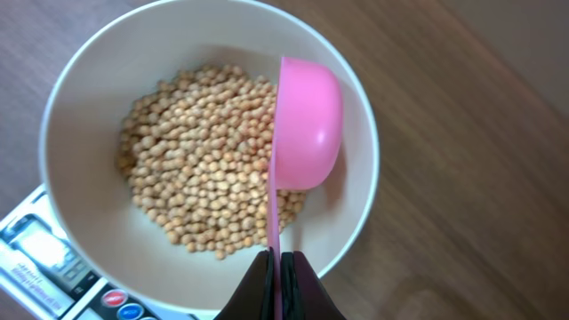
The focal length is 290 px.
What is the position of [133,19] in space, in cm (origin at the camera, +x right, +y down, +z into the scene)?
(-7.8, -7.4, 15.0)

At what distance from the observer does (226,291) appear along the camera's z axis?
156 millimetres

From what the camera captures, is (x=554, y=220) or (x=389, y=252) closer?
(x=389, y=252)

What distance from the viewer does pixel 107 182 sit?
0.568ft

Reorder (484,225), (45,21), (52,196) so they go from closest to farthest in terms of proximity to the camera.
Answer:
1. (52,196)
2. (45,21)
3. (484,225)

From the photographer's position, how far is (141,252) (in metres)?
0.164

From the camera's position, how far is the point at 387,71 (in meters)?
0.307

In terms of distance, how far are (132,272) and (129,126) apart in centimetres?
9.1

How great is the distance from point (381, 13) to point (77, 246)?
13.75 inches

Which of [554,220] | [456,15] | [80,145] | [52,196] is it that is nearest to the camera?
[52,196]

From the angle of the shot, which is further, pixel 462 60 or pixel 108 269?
pixel 462 60

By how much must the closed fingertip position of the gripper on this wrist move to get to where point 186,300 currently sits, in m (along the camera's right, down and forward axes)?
(-0.046, 0.034, 0.045)

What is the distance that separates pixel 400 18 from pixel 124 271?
359 mm

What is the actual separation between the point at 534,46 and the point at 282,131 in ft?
1.398

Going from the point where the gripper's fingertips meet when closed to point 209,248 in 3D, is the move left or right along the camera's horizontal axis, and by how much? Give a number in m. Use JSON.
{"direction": "left", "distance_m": 0.047}

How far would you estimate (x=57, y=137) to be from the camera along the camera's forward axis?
13.9 centimetres

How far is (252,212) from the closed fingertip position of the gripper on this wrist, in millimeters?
102

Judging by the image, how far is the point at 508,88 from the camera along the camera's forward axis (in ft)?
1.125

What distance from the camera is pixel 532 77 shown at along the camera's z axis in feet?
1.166

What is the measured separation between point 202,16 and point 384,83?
0.208 m

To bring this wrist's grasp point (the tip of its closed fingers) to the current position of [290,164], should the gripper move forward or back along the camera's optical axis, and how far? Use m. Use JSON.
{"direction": "forward", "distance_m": 0.038}

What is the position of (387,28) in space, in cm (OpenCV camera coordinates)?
(11.8, -14.8, 32.1)

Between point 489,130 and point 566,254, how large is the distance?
155mm

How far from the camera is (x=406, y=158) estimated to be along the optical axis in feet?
0.948

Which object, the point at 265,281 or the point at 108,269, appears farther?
the point at 108,269

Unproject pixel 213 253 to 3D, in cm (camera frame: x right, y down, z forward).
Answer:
(-4.4, 6.1, 18.7)

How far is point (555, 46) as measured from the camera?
0.376 m
